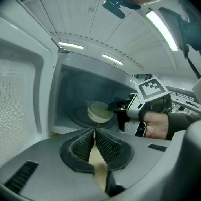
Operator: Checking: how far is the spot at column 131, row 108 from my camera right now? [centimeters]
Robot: It's 12 cm away.
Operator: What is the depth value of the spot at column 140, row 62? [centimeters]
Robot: The camera is 252 cm from the spot at column 140, row 62.
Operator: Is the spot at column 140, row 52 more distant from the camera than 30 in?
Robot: Yes.
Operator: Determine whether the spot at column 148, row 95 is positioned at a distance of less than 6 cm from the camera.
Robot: No.
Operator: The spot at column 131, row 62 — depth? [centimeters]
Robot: I'd estimate 266 cm.
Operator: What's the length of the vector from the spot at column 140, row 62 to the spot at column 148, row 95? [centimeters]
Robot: Around 372 cm, point to point.
